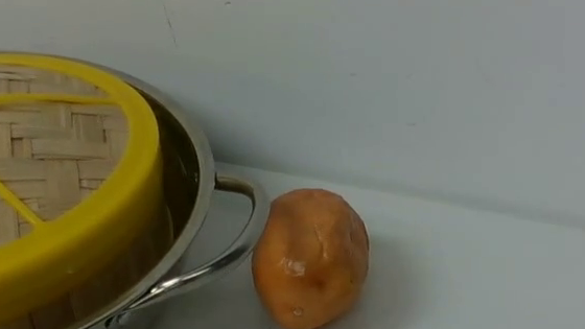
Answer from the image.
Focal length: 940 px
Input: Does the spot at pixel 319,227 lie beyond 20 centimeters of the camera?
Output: yes
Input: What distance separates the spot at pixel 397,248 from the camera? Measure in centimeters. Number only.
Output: 53.0
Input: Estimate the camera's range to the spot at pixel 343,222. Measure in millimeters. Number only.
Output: 456
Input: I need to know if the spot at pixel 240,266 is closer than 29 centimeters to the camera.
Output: no
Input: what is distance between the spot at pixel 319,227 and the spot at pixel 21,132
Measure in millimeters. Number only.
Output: 143
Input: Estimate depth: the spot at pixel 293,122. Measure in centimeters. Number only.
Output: 58.6
